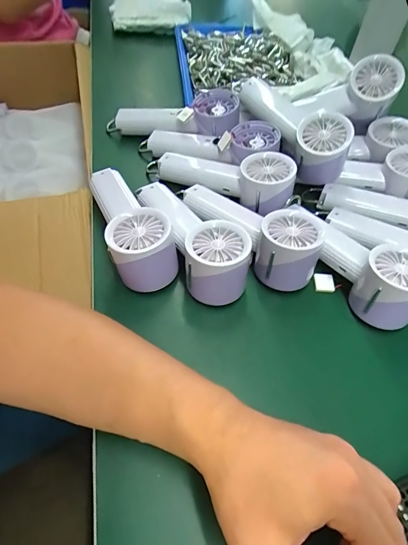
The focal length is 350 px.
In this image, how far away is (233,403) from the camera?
0.781 feet

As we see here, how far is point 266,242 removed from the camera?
34.4cm

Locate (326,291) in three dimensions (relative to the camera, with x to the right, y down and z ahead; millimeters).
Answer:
(133, 21, 377)

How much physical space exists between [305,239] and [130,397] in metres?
0.217

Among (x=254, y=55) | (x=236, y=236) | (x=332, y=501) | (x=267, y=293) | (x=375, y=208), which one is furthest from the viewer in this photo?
(x=254, y=55)

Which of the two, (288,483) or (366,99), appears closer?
(288,483)

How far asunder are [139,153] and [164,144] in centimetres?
4.8

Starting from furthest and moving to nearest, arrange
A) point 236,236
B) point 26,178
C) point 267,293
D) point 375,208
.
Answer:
point 26,178 → point 375,208 → point 267,293 → point 236,236

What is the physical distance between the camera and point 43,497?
40.8cm

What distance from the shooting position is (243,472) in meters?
0.201

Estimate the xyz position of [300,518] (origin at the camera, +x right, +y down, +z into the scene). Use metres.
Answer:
(0.052, 0.132, 0.187)

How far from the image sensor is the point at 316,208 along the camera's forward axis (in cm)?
44.8

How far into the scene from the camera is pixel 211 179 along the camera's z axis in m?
0.428

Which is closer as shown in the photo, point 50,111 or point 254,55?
point 254,55

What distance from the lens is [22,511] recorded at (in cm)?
39.6

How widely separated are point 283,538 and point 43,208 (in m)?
0.435

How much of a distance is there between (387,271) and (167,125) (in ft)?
1.167

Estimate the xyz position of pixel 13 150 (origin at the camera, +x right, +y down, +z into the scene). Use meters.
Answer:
(-0.385, -0.246, 0.701)

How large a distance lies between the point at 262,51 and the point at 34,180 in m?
0.478

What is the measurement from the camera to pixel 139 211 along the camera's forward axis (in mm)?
346

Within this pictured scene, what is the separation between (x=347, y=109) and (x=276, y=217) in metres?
0.223

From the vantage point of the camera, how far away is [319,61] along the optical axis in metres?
0.600

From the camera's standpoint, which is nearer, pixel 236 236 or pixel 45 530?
pixel 236 236
